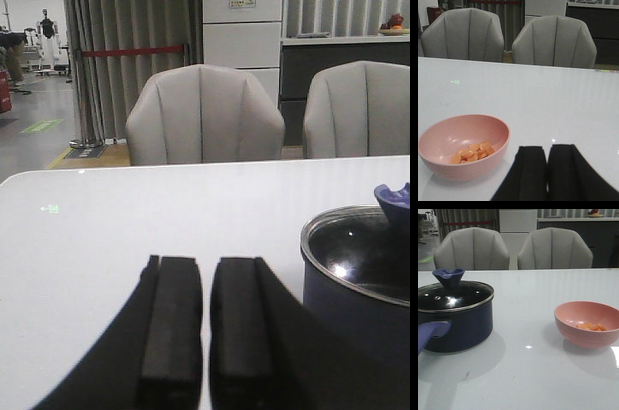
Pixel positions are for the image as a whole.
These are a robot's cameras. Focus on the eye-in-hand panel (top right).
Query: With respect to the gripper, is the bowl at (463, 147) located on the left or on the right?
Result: left
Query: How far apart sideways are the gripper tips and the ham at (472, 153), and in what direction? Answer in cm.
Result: left 11.8
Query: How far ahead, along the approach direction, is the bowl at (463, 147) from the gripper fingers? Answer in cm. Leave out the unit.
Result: 23.0
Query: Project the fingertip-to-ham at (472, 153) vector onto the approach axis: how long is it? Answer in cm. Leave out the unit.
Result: 21.1
